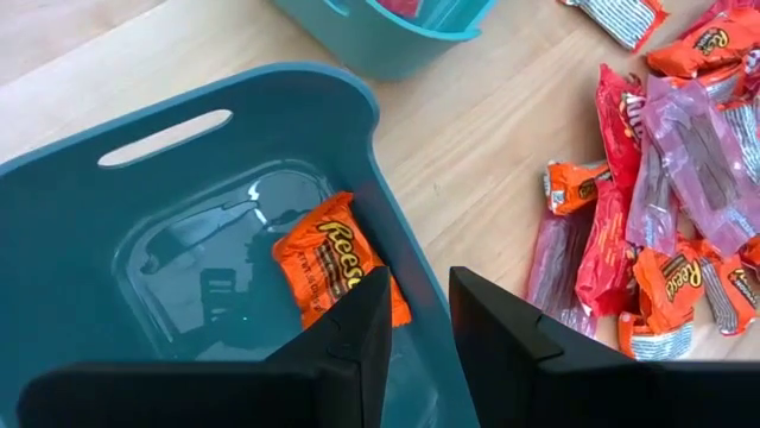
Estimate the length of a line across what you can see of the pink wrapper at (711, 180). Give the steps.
True span ≈ 11.1 cm
Edge pixels: (672, 89), (740, 245)
Apparent span = √((740 - 672)² + (245 - 89)²) = 170 px
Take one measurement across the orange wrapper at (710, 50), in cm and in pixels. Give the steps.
True span ≈ 3.1 cm
Edge pixels: (699, 29), (719, 67)
Apparent span = √((719 - 699)² + (67 - 29)²) = 43 px
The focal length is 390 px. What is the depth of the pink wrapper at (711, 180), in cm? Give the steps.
Depth = focal length · true span / apparent span = 390 · 11.1 / 170 = 25.5 cm
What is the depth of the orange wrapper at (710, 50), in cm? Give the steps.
Depth = focal length · true span / apparent span = 390 · 3.1 / 43 = 28.1 cm
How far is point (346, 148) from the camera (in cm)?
17.3
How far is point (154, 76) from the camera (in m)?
0.192
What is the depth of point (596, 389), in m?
0.046
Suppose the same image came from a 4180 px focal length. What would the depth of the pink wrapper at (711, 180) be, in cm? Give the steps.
Depth = focal length · true span / apparent span = 4180 · 11.1 / 170 = 272.9 cm
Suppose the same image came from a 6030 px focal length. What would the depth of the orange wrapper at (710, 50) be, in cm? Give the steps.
Depth = focal length · true span / apparent span = 6030 · 3.1 / 43 = 434.7 cm
